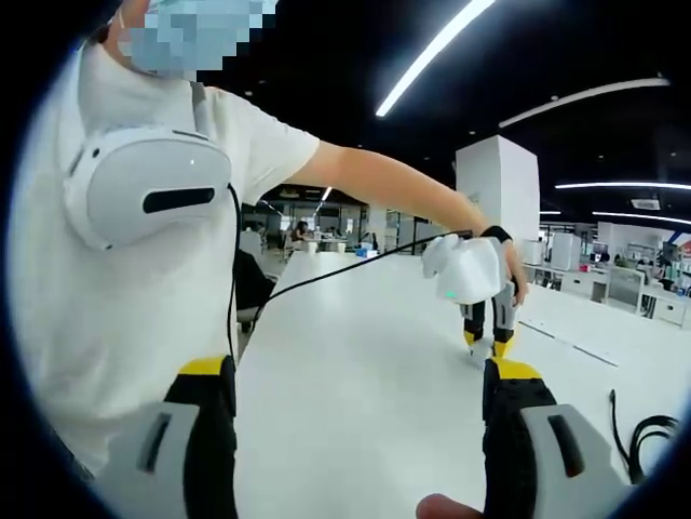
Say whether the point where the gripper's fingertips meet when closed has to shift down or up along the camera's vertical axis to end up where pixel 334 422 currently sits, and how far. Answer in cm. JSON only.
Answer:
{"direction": "down", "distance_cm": 9.5}

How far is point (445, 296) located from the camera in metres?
0.24

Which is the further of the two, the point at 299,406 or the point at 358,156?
the point at 358,156

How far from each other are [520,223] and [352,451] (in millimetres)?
3499

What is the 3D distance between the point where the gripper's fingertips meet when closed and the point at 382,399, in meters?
0.13

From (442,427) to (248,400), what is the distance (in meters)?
0.20

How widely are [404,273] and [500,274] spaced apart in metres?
0.89

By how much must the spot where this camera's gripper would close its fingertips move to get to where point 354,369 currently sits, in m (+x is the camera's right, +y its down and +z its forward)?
(-0.015, 0.084, 0.149)

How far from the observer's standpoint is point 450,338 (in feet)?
1.22

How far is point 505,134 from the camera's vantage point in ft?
8.48

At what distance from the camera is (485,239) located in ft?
0.73

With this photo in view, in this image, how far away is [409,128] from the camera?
3155 millimetres

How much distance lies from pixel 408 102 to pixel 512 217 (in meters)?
2.13

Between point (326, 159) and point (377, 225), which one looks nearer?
point (326, 159)

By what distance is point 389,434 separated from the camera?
163mm

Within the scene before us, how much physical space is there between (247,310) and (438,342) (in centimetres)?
131.1

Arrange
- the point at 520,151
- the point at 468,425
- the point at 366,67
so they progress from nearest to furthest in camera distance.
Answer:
the point at 468,425
the point at 366,67
the point at 520,151

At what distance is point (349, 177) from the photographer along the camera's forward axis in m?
0.37

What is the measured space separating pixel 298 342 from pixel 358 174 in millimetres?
291

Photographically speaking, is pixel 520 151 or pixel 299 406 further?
pixel 520 151

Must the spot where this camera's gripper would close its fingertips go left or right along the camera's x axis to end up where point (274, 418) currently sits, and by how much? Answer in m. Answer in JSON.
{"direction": "left", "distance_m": 0.090}

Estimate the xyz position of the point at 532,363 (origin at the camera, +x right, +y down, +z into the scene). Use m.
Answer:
(0.277, 0.160, 0.256)

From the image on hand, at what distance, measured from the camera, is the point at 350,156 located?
369mm

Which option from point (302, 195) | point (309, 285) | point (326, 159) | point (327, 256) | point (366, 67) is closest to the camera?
point (326, 159)

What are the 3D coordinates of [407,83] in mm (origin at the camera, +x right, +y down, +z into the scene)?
(519, -1867, 1804)

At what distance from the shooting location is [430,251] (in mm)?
253

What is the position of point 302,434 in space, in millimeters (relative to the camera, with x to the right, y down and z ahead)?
(-49, 152, 156)
